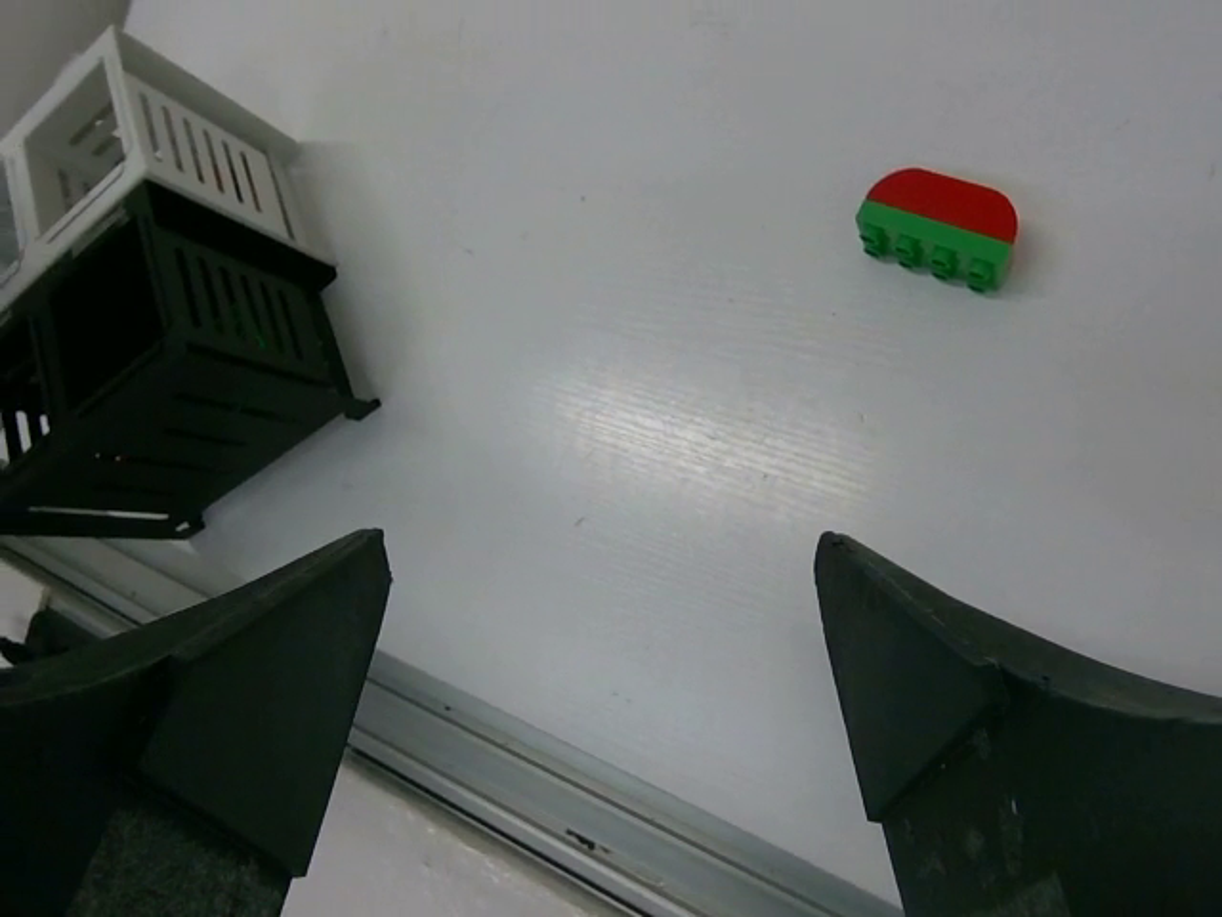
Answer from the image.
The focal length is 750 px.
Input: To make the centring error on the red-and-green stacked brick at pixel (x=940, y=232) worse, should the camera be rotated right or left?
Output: left
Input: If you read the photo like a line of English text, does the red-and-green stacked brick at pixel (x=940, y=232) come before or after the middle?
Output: after
